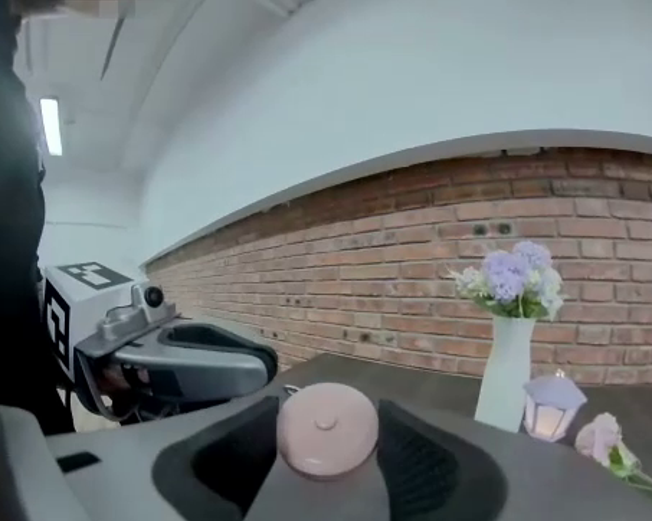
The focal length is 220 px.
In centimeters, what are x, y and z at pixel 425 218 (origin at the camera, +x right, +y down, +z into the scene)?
(31.4, -14.1, 66.1)

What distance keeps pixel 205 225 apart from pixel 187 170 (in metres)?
0.681

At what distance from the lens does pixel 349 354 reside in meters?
0.781

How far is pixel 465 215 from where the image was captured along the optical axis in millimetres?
588

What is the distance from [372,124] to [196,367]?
30.20 inches

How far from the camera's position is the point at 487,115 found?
1.465 feet

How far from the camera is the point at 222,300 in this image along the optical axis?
1.375m

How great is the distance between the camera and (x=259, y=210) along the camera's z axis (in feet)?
3.638

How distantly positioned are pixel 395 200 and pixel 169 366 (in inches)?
29.64

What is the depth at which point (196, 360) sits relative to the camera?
0.108 metres

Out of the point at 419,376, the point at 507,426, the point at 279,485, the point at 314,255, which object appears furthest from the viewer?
the point at 314,255

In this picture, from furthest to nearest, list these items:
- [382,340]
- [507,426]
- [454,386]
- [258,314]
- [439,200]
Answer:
1. [258,314]
2. [382,340]
3. [439,200]
4. [454,386]
5. [507,426]

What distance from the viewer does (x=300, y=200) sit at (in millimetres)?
987

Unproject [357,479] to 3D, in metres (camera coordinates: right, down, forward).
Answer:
(0.048, 0.323, 0.224)

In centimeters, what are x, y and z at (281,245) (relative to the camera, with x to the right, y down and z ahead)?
(-21.4, -7.5, 104.2)

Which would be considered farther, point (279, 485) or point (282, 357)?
point (282, 357)

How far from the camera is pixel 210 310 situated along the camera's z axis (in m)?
1.482

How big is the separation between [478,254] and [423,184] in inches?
10.96

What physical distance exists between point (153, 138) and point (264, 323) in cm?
318.7

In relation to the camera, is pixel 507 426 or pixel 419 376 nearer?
pixel 507 426

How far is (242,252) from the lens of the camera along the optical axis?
123.9 centimetres

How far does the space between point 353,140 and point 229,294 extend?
44.18 inches
